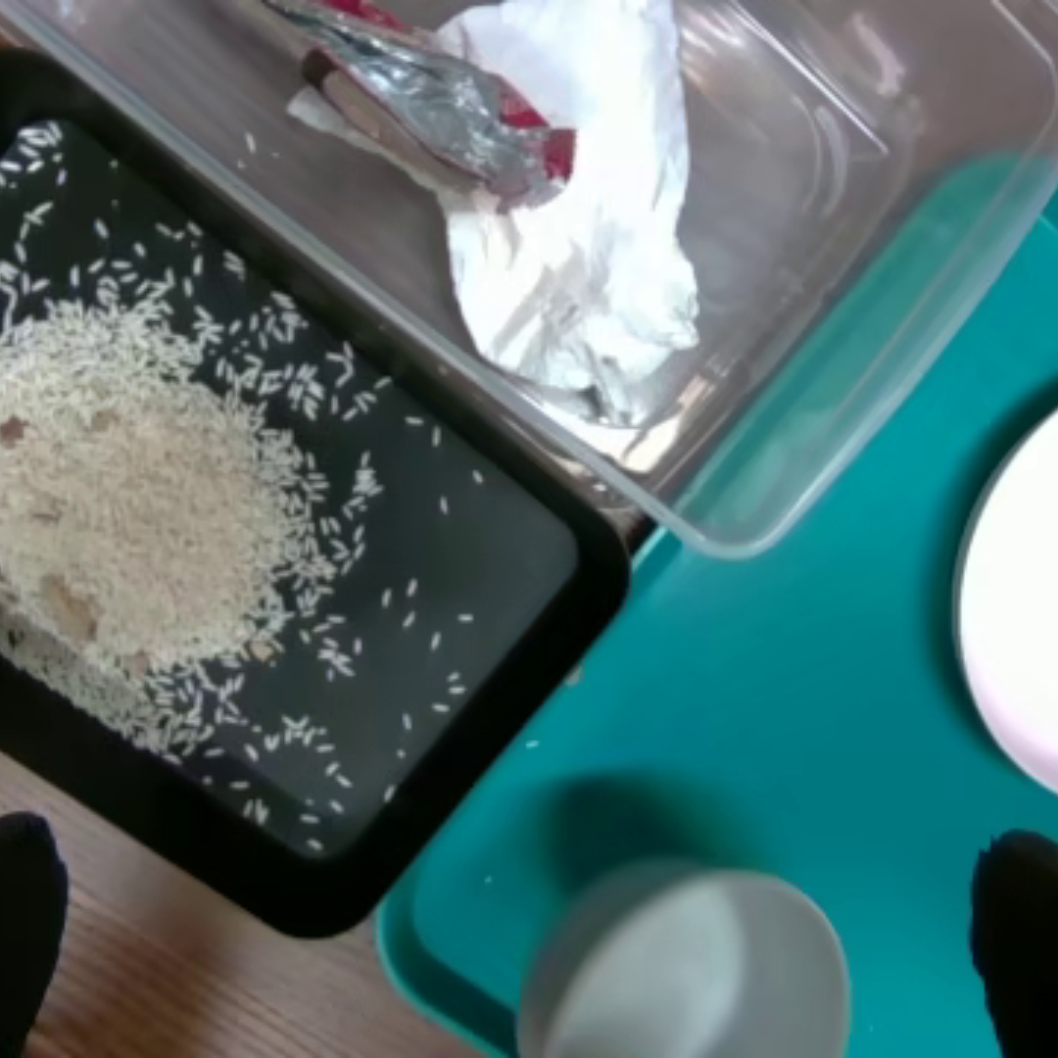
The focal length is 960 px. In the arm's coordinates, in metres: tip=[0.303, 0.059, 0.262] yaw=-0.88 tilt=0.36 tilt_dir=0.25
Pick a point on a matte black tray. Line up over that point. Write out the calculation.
Matte black tray: at (451, 548)
Spot straight below the gripper: (406, 529)
Gap right in the image ≈ 0.017 m
Gap up in the image ≈ -0.008 m
Image right, in the arm's axes = (cos(yaw), sin(yaw)) = (cos(-0.88), sin(-0.88)) = (0.637, -0.771)
Image up, in the arm's axes = (-sin(yaw), cos(yaw)) = (0.771, 0.637)
Move = gap right × image right + gap up × image up = 0.017 × (0.637, -0.771) + (-0.008) × (0.771, 0.637) = (0.005, -0.018) m
New position = tip + move = (0.303, 0.059) + (0.005, -0.018) = (0.308, 0.041) m
Distance to move = √(0.005² + (-0.018)²) = 0.019 m
Lined up before moving (within 0.02 m)? 0.019 < 0.02, so yes
